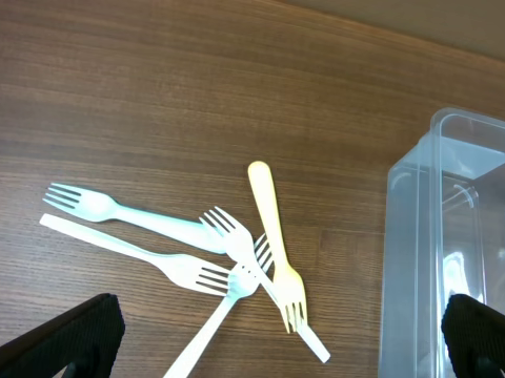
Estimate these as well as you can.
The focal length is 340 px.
To centre the container near <485, 240> in the frame, would a left or right pan of the camera help?
Answer: Right.
For someone standing behind the camera and looking the same way, is the container near <485, 240> to their left or right?
Answer: Right.
